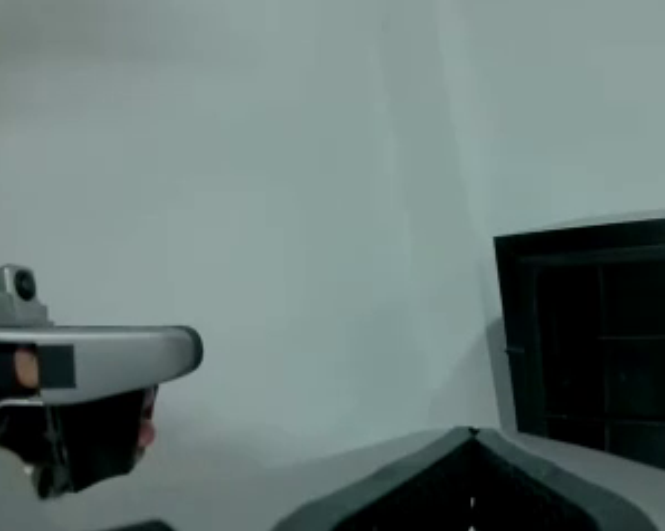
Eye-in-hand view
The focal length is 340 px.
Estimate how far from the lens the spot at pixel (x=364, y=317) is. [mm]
around 631 mm

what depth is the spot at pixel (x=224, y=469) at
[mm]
around 458 mm

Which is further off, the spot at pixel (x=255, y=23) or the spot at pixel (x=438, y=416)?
the spot at pixel (x=438, y=416)

